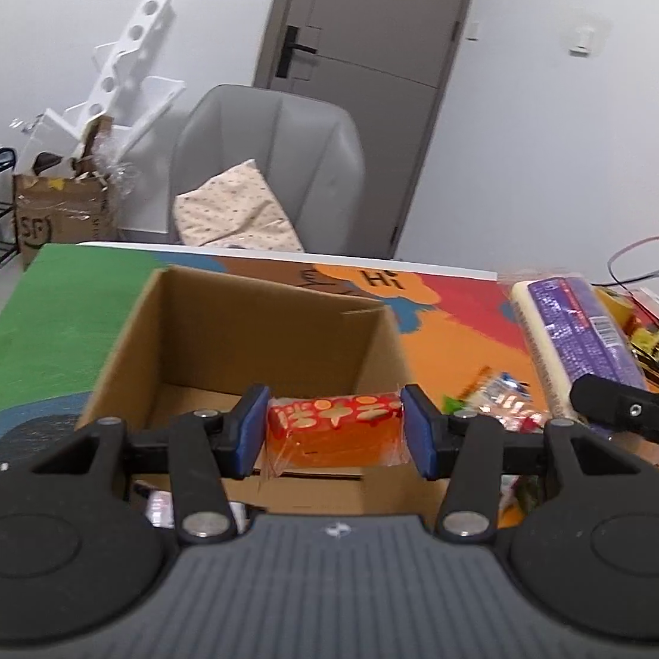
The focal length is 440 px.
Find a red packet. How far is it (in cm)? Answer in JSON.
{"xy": [335, 421], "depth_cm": 13.1}
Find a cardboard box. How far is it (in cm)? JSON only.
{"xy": [246, 344], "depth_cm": 30.6}
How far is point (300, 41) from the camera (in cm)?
171.0
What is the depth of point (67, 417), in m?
0.262
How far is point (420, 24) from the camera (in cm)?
178.7
